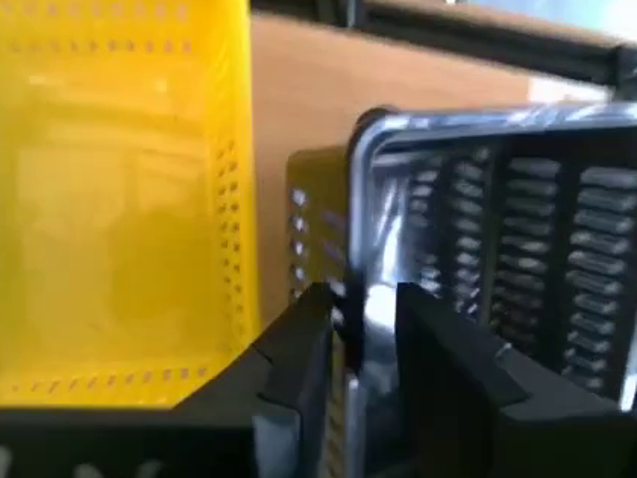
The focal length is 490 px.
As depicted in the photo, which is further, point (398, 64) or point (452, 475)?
point (398, 64)

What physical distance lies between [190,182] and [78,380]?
0.307 ft

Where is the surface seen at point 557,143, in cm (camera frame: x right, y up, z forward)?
(8.4, 3.4, 17.2)

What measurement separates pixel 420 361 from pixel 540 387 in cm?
2.5

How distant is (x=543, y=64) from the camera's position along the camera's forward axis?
273 mm

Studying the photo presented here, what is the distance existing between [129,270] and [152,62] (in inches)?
3.47

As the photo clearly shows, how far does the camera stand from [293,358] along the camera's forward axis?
7.1cm

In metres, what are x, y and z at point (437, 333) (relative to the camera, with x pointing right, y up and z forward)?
(0.019, -0.015, 0.080)

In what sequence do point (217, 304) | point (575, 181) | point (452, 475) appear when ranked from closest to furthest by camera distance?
point (452, 475) → point (575, 181) → point (217, 304)

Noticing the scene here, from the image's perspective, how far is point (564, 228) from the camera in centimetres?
17.5

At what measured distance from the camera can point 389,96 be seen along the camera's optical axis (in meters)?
0.233

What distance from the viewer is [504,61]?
0.885ft

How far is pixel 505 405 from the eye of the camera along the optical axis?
6.0 centimetres

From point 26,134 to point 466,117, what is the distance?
0.175 m

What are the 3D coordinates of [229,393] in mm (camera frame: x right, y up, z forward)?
(-11, -19, 60)

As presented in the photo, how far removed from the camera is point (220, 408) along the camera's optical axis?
0.187ft

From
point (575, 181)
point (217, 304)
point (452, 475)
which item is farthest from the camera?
point (217, 304)

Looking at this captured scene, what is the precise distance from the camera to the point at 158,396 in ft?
0.647

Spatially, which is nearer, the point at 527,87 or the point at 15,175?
the point at 15,175

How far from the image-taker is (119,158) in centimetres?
20.4

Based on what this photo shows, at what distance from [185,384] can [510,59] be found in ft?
0.779

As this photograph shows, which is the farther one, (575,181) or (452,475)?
(575,181)

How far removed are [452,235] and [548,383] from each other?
13.9 centimetres
